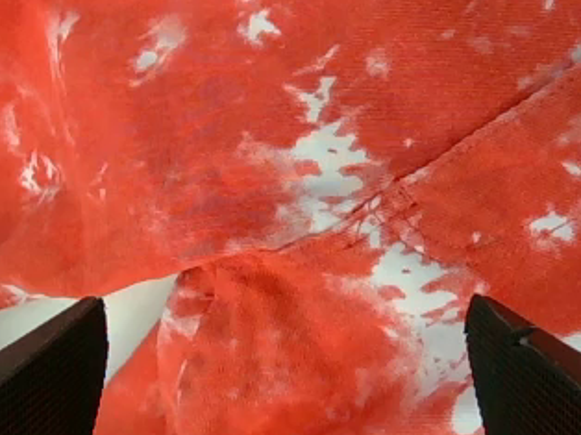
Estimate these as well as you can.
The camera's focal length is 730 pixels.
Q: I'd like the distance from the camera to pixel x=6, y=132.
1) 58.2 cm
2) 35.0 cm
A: 2
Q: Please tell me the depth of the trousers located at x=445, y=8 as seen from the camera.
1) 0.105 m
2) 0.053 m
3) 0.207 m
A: 3
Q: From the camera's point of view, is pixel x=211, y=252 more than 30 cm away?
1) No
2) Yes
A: 1
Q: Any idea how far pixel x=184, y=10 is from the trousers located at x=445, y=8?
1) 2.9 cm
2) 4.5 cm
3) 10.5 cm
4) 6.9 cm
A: 3
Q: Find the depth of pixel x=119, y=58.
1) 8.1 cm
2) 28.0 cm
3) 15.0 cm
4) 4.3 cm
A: 2
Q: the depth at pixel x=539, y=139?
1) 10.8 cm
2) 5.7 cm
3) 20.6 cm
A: 3
